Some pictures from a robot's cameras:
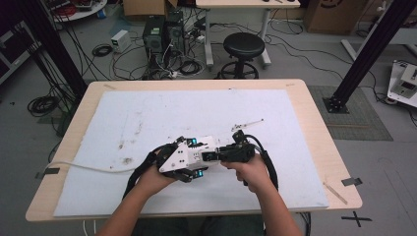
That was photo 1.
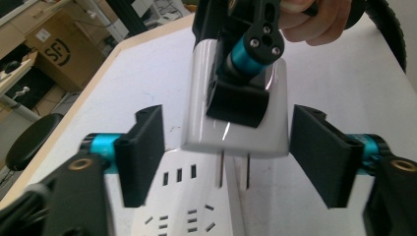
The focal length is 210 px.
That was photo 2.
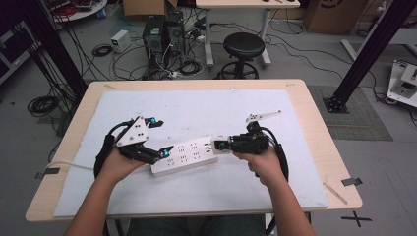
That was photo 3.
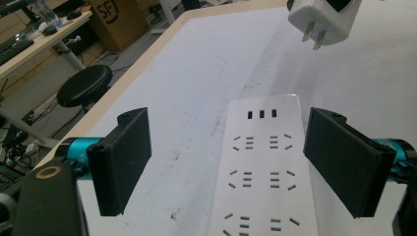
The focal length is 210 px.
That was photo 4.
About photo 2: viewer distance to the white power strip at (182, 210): 16.7 cm
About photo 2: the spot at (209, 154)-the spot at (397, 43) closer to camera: The spot at (209, 154)
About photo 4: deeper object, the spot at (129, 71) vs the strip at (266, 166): The spot at (129, 71)
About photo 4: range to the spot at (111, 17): 217.6 cm
